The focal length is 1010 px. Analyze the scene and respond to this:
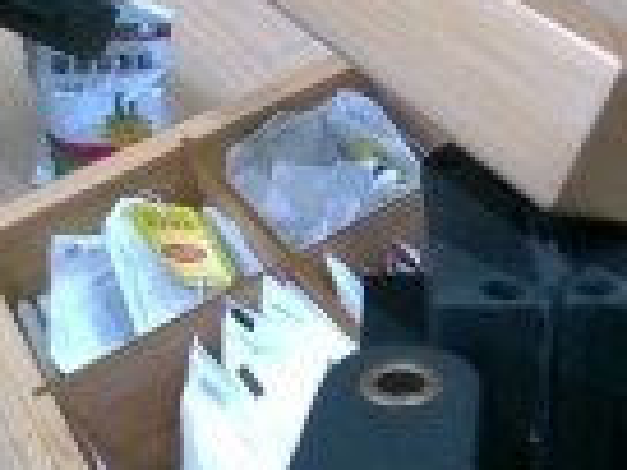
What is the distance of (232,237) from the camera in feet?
0.992

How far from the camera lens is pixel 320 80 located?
33.0 centimetres

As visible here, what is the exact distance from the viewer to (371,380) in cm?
7.3

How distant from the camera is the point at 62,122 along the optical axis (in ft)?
1.389

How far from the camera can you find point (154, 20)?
16.24 inches

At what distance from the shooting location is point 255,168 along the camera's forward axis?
0.320 metres

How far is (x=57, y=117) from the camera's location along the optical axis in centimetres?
42.4

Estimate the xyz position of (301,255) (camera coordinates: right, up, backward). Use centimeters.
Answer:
(-0.2, -0.5, -27.0)

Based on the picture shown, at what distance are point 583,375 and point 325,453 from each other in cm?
2.3

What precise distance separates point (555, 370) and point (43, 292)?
25.6cm

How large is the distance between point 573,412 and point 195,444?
0.578 ft

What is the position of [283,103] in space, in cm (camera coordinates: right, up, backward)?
(-0.9, 4.3, -32.7)

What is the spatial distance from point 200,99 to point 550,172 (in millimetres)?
408

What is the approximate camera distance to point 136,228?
11.62 inches

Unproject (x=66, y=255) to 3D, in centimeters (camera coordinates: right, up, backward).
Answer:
(-7.0, -0.5, -30.2)

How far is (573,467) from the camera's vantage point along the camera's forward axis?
0.079 metres

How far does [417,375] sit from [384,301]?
0.73 inches
